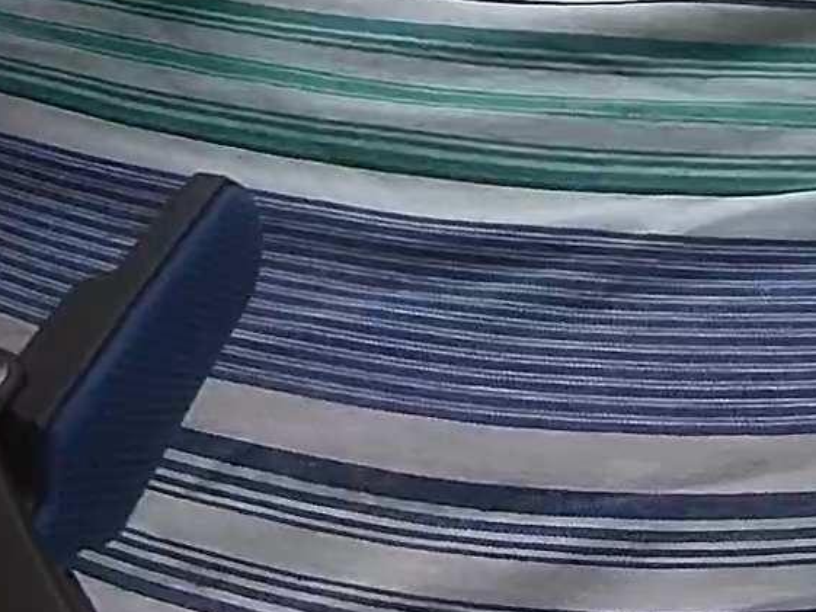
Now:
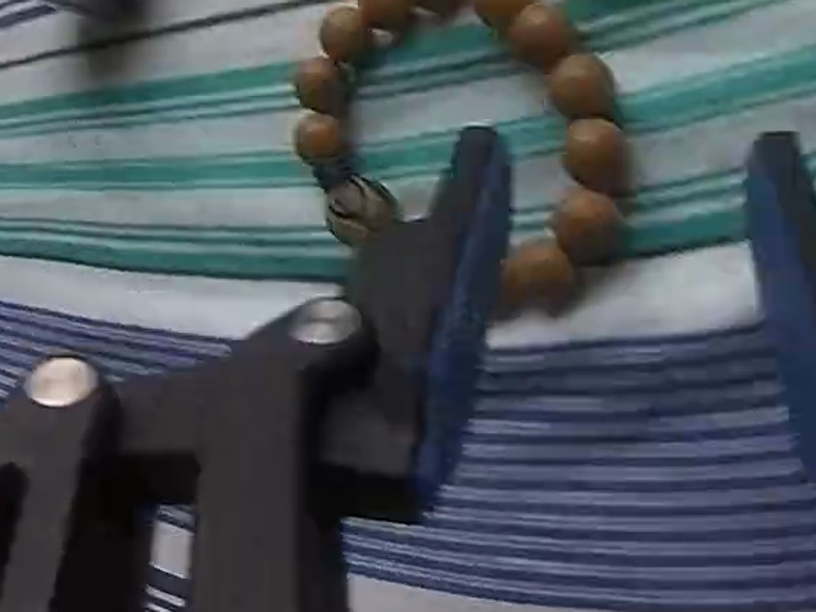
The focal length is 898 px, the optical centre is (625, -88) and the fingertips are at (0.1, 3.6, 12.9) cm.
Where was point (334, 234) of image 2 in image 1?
[378, 133]
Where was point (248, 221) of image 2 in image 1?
[297, 112]
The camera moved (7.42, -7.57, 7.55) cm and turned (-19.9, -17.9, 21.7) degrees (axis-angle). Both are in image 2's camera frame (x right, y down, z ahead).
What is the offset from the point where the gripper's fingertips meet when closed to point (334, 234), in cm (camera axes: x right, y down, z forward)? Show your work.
Same point in image 1: (378, 133)
Lens distortion: noticeable, but triangulation still works here
With the camera's turn undone = (378, 133) rotated by (19.9, 17.9, -21.7) degrees = (700, -161)
Shift in y = -161 − 234 = -395 px
Pixels from centre = -161 − (-88) = -73 px
Depth = (focal length × move down − pixels from centre × move ahead) / shift = (898 × (-7.57) − (-73) × 7.55) / (-395) = (-6797.86 − (-551.15)) / (-395) = -6246.71 / (-395) = 15.8 cm
Right of the camera ≈ -5.6 cm
Down from the camera ≈ 6.2 cm
From the fingertips = (right, down, depth) − fingertips = (-5.6, 6.2, 15.8) − (0.1, 3.6, 12.9) = (-5.7, 2.6, 2.9) cm
Is that point where the fingertips would close? no
